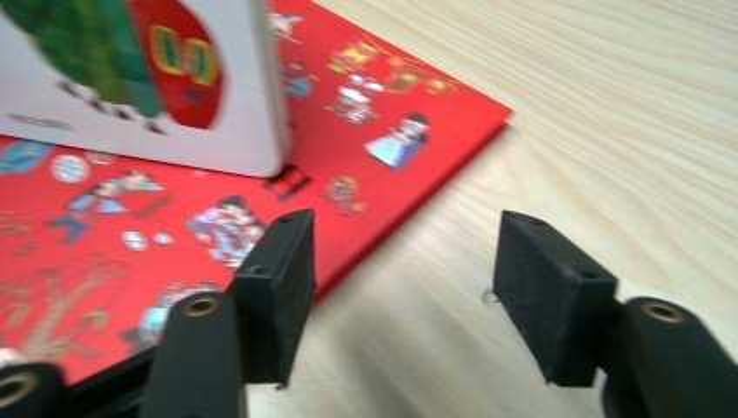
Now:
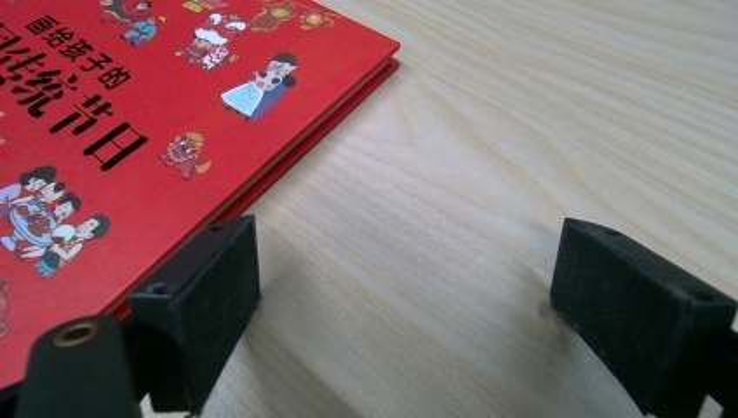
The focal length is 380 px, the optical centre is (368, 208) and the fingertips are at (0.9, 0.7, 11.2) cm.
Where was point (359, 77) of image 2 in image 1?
[479, 138]
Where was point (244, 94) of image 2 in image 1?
[385, 147]
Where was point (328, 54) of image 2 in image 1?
[452, 117]
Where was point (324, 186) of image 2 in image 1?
[451, 229]
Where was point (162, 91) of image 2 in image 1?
[319, 140]
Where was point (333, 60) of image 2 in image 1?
[457, 122]
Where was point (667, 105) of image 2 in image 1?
out of view
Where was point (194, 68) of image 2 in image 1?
[343, 122]
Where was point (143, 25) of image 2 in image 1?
[299, 82]
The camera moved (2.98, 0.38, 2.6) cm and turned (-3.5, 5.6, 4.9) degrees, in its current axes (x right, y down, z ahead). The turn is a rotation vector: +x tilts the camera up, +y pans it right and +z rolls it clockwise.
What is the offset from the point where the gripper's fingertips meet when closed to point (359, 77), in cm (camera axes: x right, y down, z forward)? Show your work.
Match in image 1: (479, 138)
Lens distortion: small
With the camera's turn undone = (479, 138) rotated by (3.5, -5.6, -4.9) degrees = (434, 108)
Disparity in x = 434 - 359 = 75 px
Pixels from centre = 434 - 368 = 66 px
Depth = (focal length * move right - pixels from centre * move ahead) / disparity = (380 * 2.98 - 66 * 2.6) / 75 = (1132.4 - 171.6) / 75 = 960.8 / 75 = 12.8 cm
Right of the camera = (x - centre x) * depth / focal length = (359 - 368) * 12.8 / 380 = -0.3 cm
Down from the camera = (y - centre y) * depth / focal length = (77 - 208) * 12.8 / 380 = -4.4 cm
From the fingertips = (right, down, depth) - fingertips = (-0.3, -4.4, 12.8) - (0.9, 0.7, 11.2) = (-1.2, -5.1, 1.6) cm
Would closing now pinch that exact spot? no
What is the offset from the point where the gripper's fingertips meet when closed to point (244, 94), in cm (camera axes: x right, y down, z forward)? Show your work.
Match in image 1: (385, 147)
Lens distortion: small
With the camera's turn undone = (385, 147) rotated by (3.5, -5.6, -4.9) degrees = (341, 123)
Disparity in x = 341 - 244 = 97 px
Pixels from centre = 341 - 368 = -27 px
Depth = (focal length * move right - pixels from centre * move ahead) / disparity = (380 * 2.98 - (-27) * 2.6) / 97 = (1132.4 - (-70.2)) / 97 = 1202.6 / 97 = 12.4 cm
Right of the camera = (x - centre x) * depth / focal length = (244 - 368) * 12.4 / 380 = -4.0 cm
Down from the camera = (y - centre y) * depth / focal length = (94 - 208) * 12.4 / 380 = -3.7 cm
From the fingertips = (right, down, depth) - fingertips = (-4.0, -3.7, 12.4) - (0.9, 0.7, 11.2) = (-4.9, -4.4, 1.2) cm
Would closing now pinch that exact spot? no
